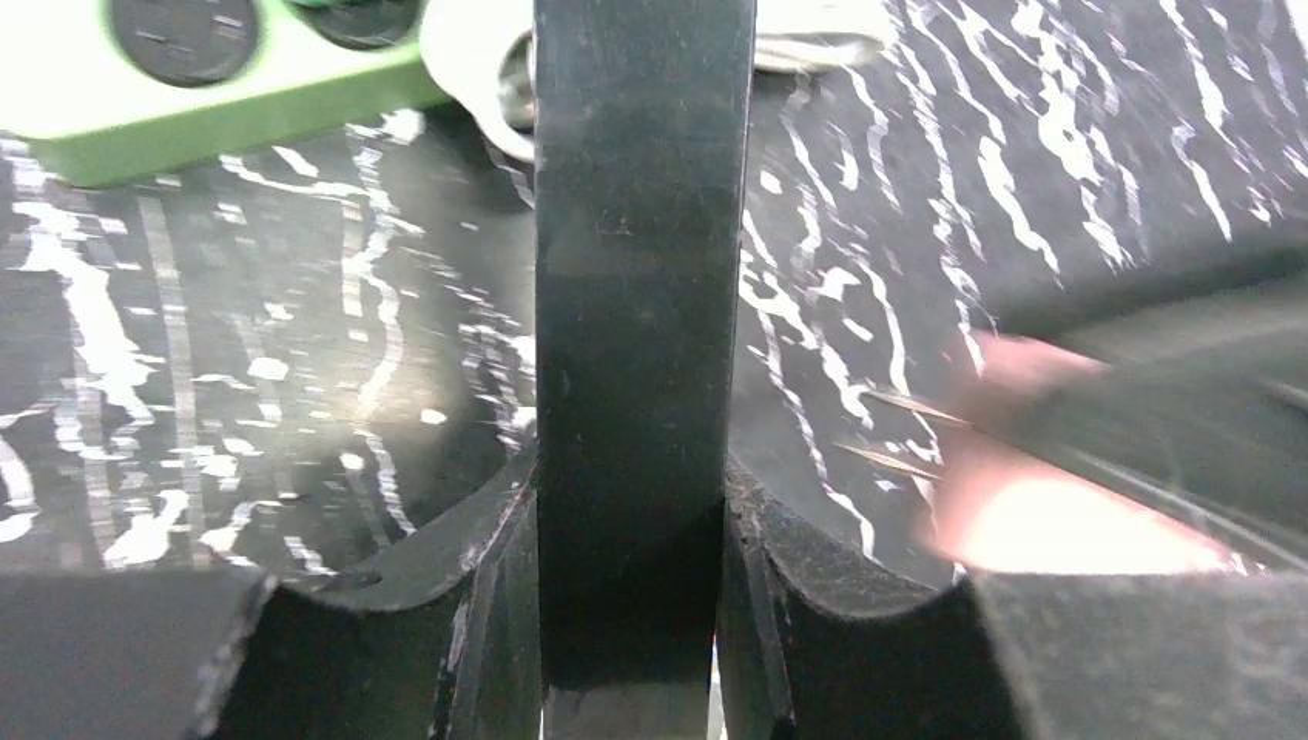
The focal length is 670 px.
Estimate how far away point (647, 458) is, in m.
0.107
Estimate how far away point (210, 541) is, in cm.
18.5
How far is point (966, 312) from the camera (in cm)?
28.9
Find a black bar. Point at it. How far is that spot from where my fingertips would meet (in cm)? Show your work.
Where the fingertips would meet: at (631, 456), depth ~ 14.9 cm
Black bar: at (642, 60), depth ~ 9.0 cm
Forward = object depth - fingertip depth = 9.0 - 14.9 = -5.9 cm
Right of the fingertips ~ 0.2 cm
Down from the fingertips ~ -6.1 cm
Distance = sqrt(forward**2 + right**2 + down**2) = sqrt((-5.9)**2 + 0.2**2 + (-6.1)**2) = 8.5 cm
